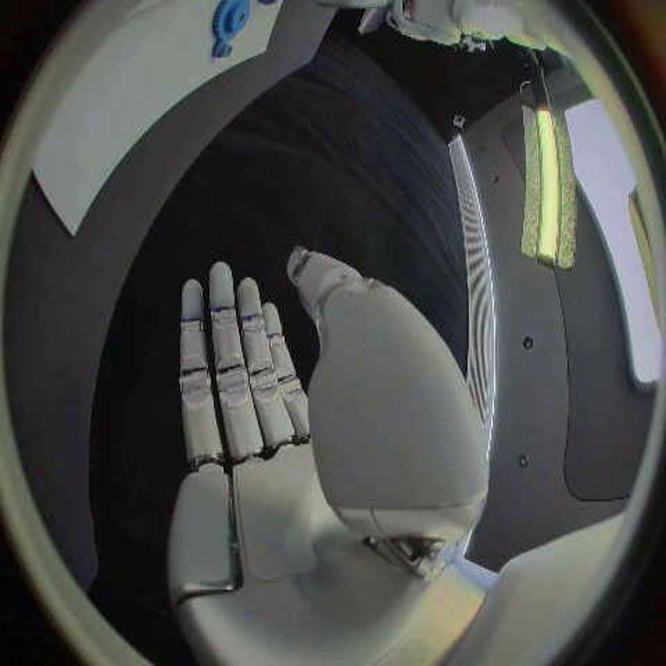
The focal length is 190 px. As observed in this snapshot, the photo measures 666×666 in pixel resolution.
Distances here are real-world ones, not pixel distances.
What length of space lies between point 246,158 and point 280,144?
0.21 metres

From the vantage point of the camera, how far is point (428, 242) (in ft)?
3.56

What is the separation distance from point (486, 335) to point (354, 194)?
1.25 m

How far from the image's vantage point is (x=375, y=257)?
0.84 metres

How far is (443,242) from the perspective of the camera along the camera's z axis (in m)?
1.19

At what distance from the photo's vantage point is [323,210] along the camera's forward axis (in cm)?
74.4

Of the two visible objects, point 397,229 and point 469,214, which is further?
point 469,214

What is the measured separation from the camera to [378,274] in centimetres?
83.7

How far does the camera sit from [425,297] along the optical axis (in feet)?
3.25

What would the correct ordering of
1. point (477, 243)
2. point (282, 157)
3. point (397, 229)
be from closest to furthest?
point (282, 157)
point (397, 229)
point (477, 243)

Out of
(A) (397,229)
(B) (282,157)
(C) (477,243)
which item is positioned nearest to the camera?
(B) (282,157)

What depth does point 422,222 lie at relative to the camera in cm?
108.9

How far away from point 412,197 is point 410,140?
0.67m

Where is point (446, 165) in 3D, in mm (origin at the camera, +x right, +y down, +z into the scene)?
(1344, -1541, 1563)

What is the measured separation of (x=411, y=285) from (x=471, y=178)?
5.958ft

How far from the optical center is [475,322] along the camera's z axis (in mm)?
1171

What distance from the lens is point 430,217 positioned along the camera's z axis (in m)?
1.16

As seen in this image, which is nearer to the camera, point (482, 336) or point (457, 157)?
point (482, 336)

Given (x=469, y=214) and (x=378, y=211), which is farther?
(x=469, y=214)

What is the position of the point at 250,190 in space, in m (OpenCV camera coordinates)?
(-0.301, -0.439, 0.603)

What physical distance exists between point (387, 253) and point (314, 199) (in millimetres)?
419

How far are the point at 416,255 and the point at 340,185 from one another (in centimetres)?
54.9

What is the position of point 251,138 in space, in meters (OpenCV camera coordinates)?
(-0.336, -0.683, 0.605)
